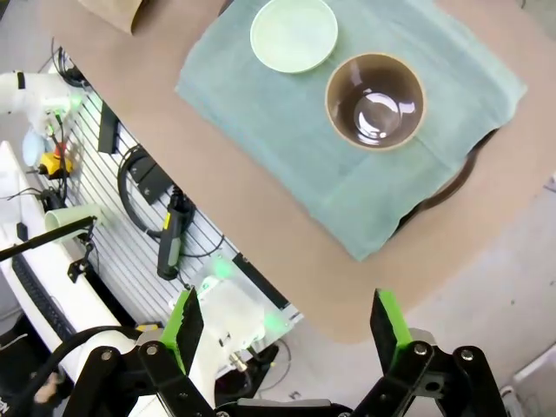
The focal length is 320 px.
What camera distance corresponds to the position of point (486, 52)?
0.327 metres

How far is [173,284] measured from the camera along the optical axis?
0.756 m

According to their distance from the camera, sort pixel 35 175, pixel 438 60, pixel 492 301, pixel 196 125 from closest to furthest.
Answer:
pixel 438 60, pixel 196 125, pixel 35 175, pixel 492 301

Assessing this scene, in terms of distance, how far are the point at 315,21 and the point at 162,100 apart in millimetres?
291

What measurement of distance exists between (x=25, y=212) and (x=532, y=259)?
81.81 inches

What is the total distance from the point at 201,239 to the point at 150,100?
1.078 feet

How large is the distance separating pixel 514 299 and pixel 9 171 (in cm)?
219.5

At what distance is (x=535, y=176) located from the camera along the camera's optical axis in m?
0.343

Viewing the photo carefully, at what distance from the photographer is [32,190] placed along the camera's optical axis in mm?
812

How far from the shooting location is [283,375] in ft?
5.409

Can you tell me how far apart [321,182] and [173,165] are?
0.255 meters

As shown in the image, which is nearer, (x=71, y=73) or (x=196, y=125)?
(x=196, y=125)

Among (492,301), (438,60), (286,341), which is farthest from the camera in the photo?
(286,341)

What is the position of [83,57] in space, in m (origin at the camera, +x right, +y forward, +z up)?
(-0.430, 0.528, 0.344)

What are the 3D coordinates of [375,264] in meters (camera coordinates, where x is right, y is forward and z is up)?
(0.138, 0.444, -0.071)

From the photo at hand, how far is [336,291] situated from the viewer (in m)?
0.471

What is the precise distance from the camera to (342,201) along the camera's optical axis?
1.401 feet

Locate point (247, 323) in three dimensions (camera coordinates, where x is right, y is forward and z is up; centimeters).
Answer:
(-7.1, 61.7, -22.0)

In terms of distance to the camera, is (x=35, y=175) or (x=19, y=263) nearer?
(x=35, y=175)

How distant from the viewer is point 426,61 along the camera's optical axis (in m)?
0.353

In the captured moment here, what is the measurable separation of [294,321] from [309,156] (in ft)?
1.297

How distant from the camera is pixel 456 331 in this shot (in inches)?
51.21

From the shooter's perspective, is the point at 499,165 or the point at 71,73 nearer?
the point at 499,165
